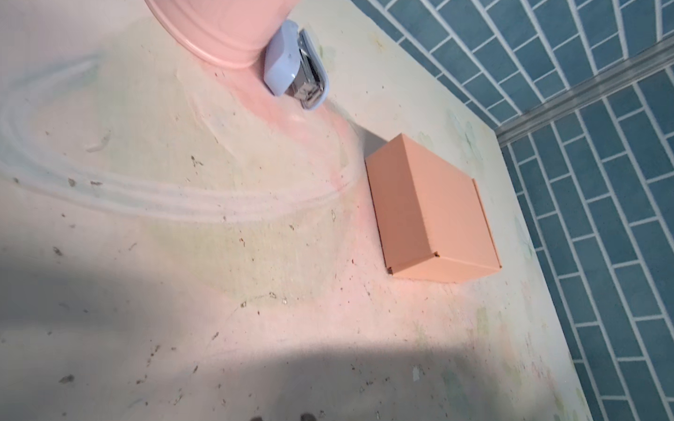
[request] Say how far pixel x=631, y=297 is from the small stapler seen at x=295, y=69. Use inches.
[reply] 29.7 inches
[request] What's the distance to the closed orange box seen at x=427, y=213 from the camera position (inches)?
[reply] 10.8 inches
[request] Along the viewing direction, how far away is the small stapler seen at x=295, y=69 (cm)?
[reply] 23.2 centimetres
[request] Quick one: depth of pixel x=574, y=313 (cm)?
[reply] 71.8 centimetres
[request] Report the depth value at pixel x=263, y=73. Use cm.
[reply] 24.4 centimetres
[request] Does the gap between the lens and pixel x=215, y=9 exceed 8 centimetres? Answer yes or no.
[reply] yes
